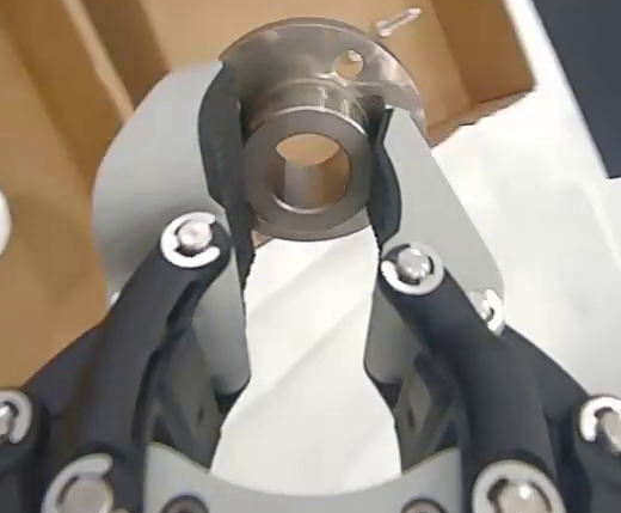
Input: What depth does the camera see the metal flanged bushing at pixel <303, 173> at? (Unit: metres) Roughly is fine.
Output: 0.15 m
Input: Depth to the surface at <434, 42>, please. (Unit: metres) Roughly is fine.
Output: 0.48 m
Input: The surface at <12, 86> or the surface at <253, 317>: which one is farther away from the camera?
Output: the surface at <253, 317>
